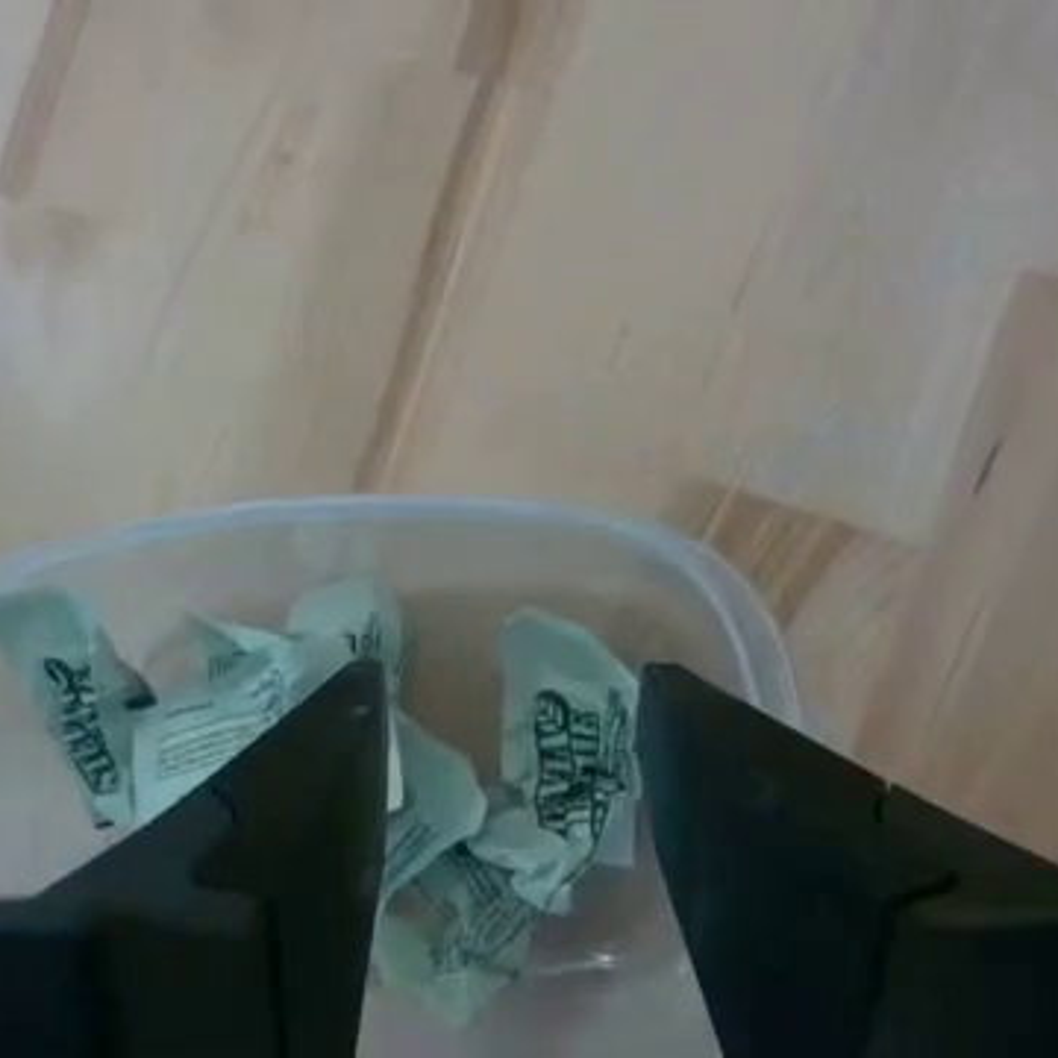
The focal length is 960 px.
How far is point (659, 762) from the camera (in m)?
0.097
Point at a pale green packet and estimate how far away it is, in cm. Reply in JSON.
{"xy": [39, 621], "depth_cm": 16.4}
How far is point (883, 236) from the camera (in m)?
0.162
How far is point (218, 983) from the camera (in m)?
0.049
